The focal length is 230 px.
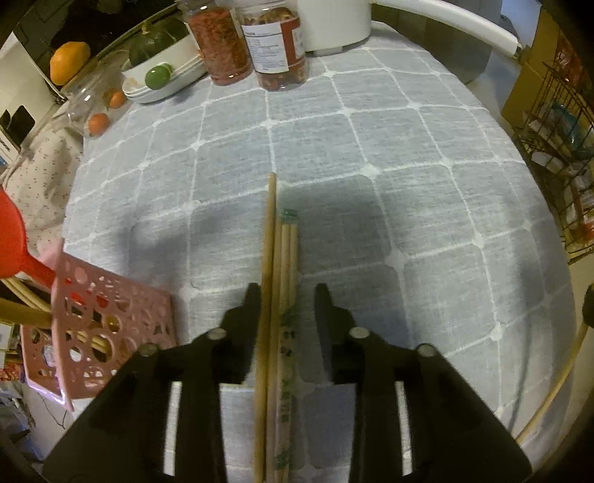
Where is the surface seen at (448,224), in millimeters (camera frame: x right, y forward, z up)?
(115, 133, 7)

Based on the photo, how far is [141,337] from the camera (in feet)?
0.342

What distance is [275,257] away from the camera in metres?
0.143

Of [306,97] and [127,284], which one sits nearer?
[127,284]

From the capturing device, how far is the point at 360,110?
0.182 m

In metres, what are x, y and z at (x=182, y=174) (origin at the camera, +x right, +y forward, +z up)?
(-0.097, 0.190, 0.055)

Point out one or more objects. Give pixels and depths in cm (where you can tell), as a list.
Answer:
- grey checked tablecloth (427,156): 15.4 cm
- red spoon (15,242)

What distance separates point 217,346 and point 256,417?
0.269ft

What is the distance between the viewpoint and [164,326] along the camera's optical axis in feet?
0.431

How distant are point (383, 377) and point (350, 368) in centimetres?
1.6

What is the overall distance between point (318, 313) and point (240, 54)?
28.1 centimetres

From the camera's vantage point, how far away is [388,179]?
0.505ft

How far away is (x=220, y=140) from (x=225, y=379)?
195 mm

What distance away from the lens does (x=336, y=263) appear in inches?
5.51

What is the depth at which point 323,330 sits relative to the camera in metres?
0.085

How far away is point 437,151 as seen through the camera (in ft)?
0.505

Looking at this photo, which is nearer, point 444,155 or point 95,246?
point 444,155

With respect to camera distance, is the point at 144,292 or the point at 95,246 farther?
the point at 95,246
